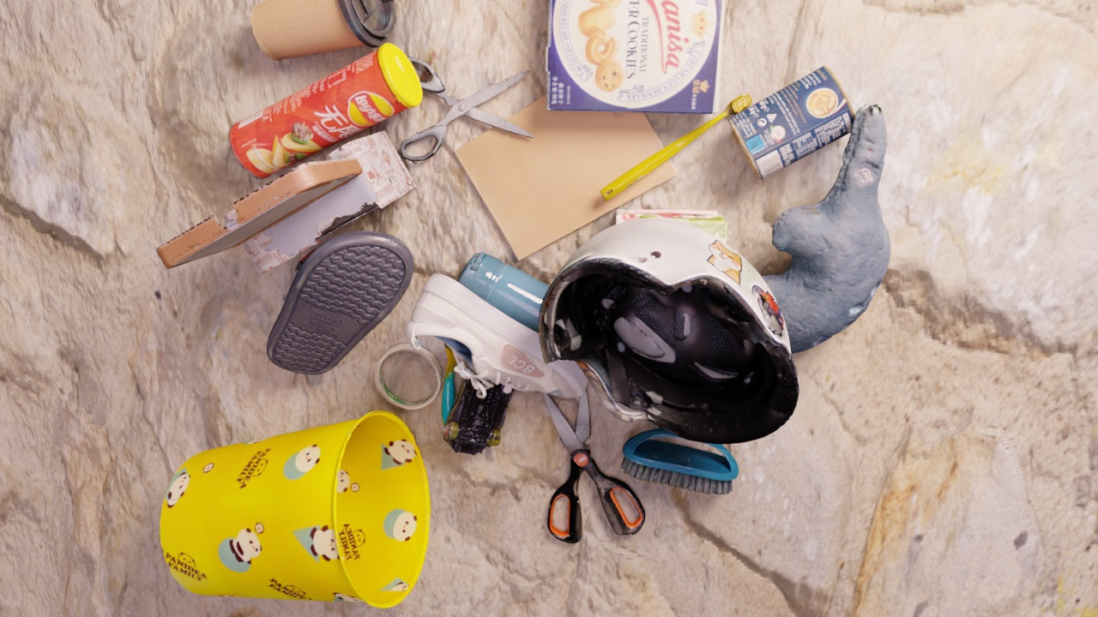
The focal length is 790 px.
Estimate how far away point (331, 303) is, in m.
0.869
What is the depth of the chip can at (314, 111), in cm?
87.2
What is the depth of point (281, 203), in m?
0.779
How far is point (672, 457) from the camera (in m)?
0.939
